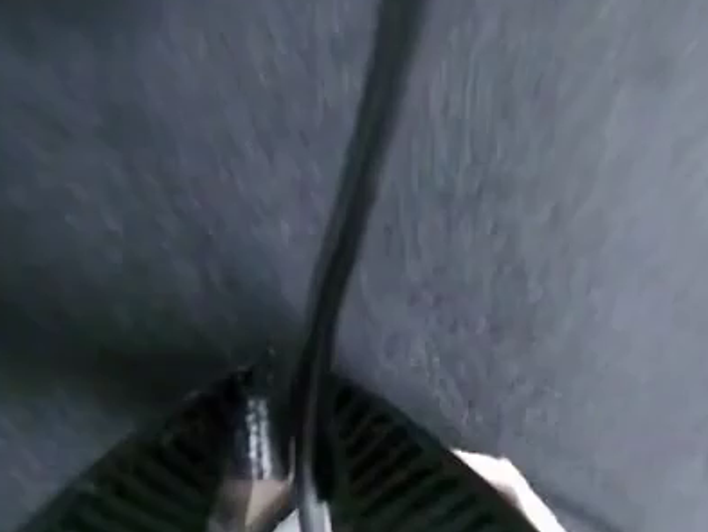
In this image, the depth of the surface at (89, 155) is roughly 7.9 inches.
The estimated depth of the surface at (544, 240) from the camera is 8.3 inches.
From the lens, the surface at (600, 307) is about 8.6 inches away.
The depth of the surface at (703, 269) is 8.3 inches.
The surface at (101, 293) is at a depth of 8.6 inches.
